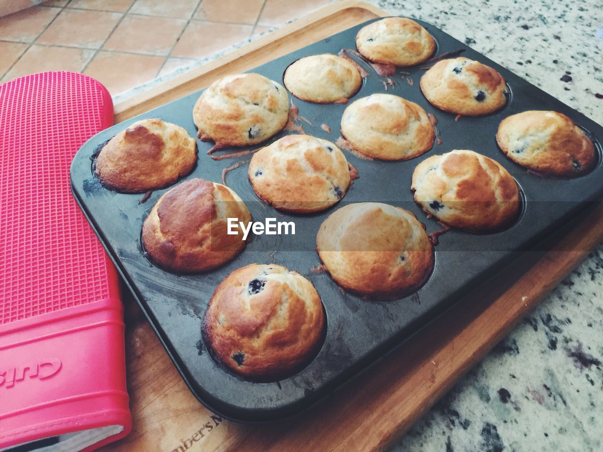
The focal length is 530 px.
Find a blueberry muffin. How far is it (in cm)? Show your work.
Location: (264, 322)
Edge pixels: (203, 330), (324, 313)
Apparent size = sqrt((324 - 203)^2 + (330 - 313)^2) = 122 px
Real size ≈ 7.0 cm
Distance from the camera = focal length * real size / apparent size = 530 * 7.0 / 122 = 30.4 cm
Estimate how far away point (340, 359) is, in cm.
30.3
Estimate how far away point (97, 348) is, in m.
0.31
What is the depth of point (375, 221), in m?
0.33
